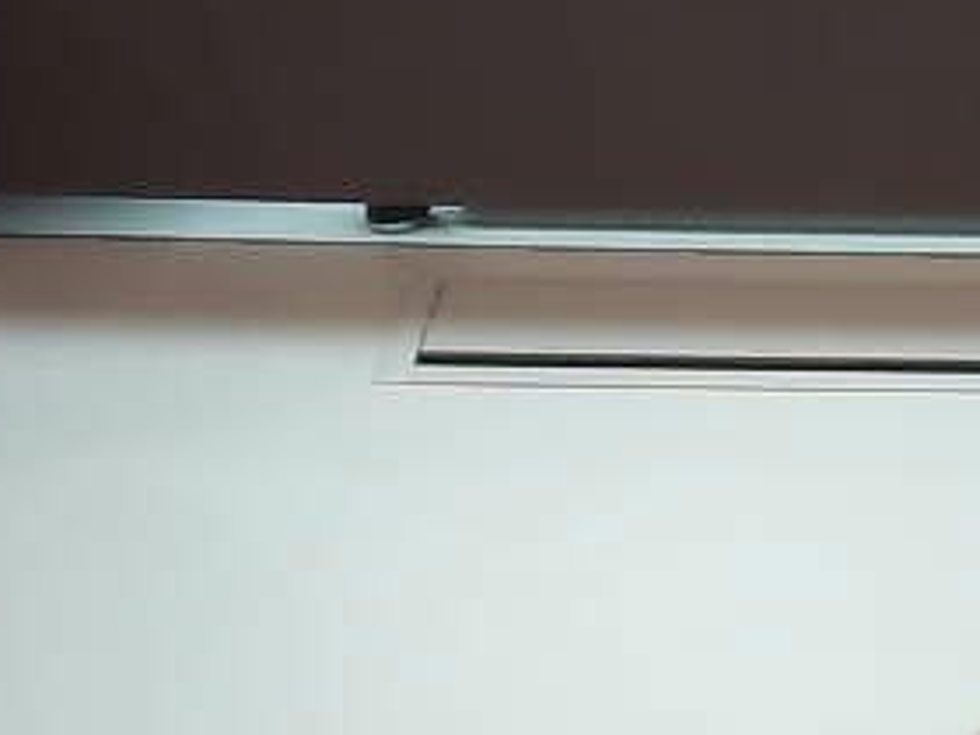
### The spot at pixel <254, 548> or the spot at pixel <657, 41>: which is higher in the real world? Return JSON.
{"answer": "spot at pixel <657, 41>"}

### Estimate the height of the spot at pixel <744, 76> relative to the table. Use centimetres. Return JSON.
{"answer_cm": 8.1}

